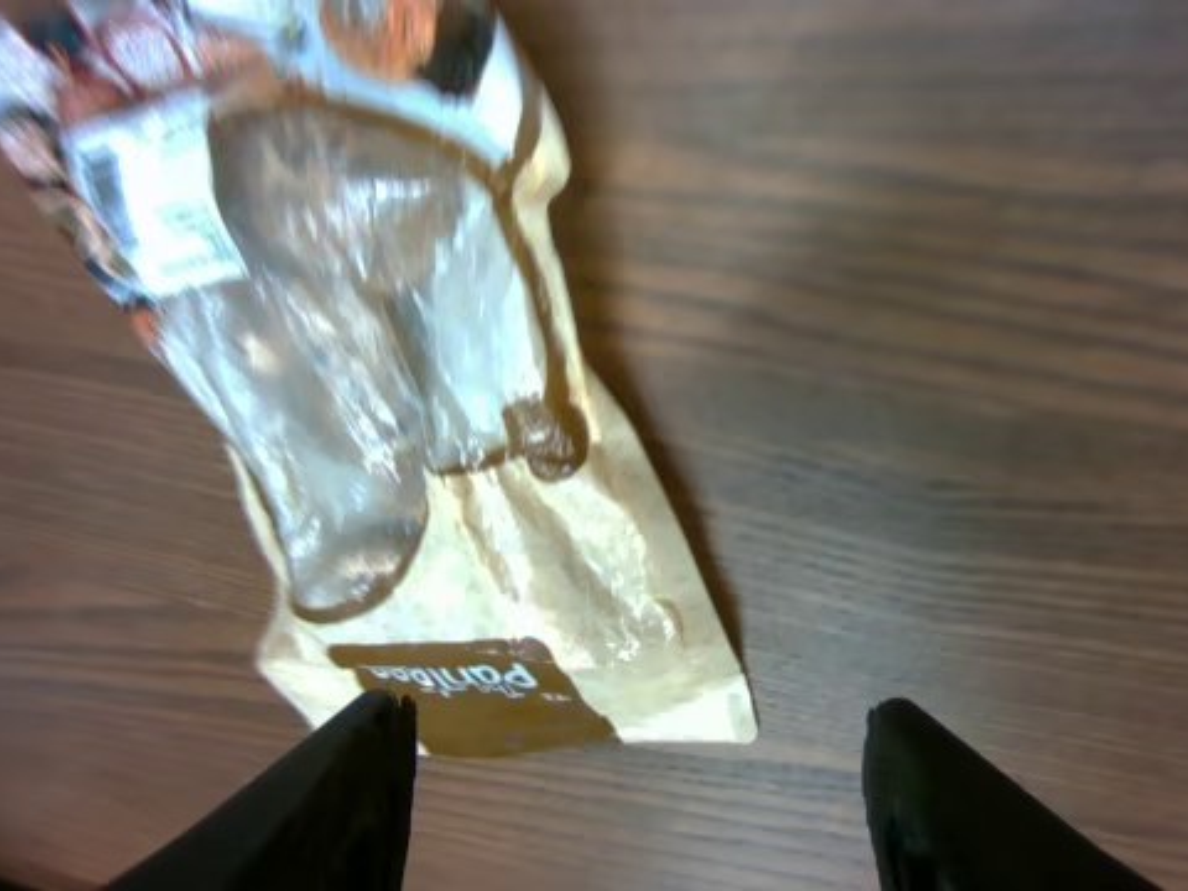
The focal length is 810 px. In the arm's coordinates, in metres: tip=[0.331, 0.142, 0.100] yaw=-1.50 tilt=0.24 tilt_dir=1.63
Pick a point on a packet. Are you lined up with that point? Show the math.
Packet: at (293, 159)
Spot straight below the gripper: (767, 406)
Offset right in the picture ≈ -0.096 m
Offset up in the picture ≈ 0.056 m
Picture right, in the arm's axes = (cos(yaw), sin(yaw)) = (cos(-1.50), sin(-1.50)) = (0.071, -0.997)
Picture up, in the arm's axes = (-sin(yaw), cos(yaw)) = (0.997, 0.071)
Move = offset right · picture right + offset up · picture up = -0.096 · (0.071, -0.997) + 0.056 · (0.997, 0.071) = (0.049, 0.100) m
Goal = tip + move = (0.331, 0.142) + (0.049, 0.100) = (0.380, 0.242) m
Distance to move = √(0.049² + 0.100²) = 0.111 m
Lined up (within 0.02 m)? 0.111 ≥ 0.02, so no
